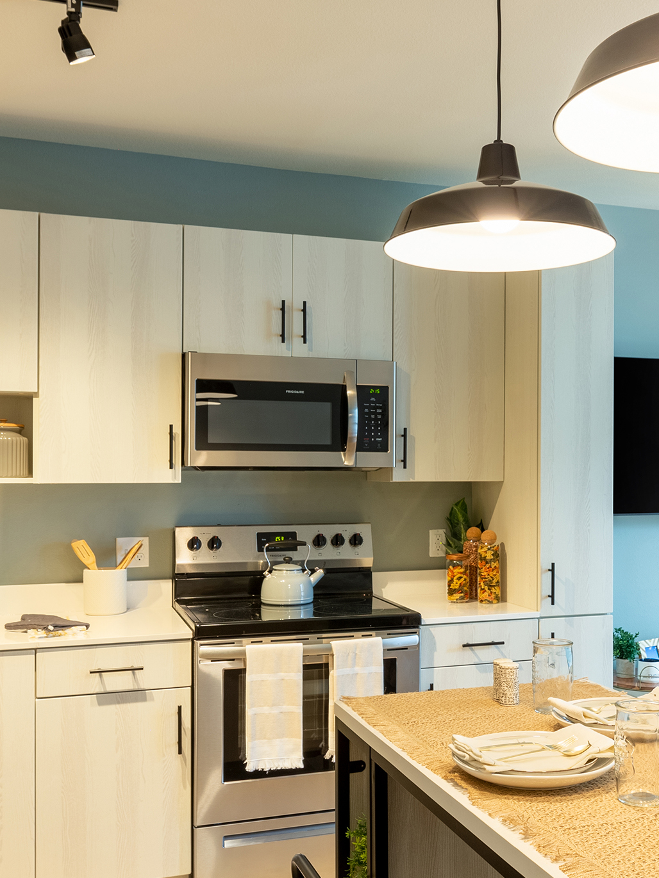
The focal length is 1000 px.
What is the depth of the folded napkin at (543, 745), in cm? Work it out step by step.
Edges: (459, 751), (610, 737)
Physical size ≈ 27.0 cm
Size in the image = sqrt((610 - 459)^2 + (751 - 737)^2) = 152 px
Depth = focal length * physical size / size in the image = 1000 * 27.0 / 152 = 177.6 cm
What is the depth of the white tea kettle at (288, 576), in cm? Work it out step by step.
Edges: (292, 539), (292, 605)
Physical size ≈ 23.1 cm
Size in the image = 605 - 539 = 66 px
Depth = focal length * physical size / size in the image = 1000 * 23.1 / 66 = 350.0 cm
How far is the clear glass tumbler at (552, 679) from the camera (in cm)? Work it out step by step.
Edges: (544, 638), (544, 712)
Physical size ≈ 16.0 cm
Size in the image = 712 - 638 = 74 px
Depth = focal length * physical size / size in the image = 1000 * 16.0 / 74 = 216.2 cm
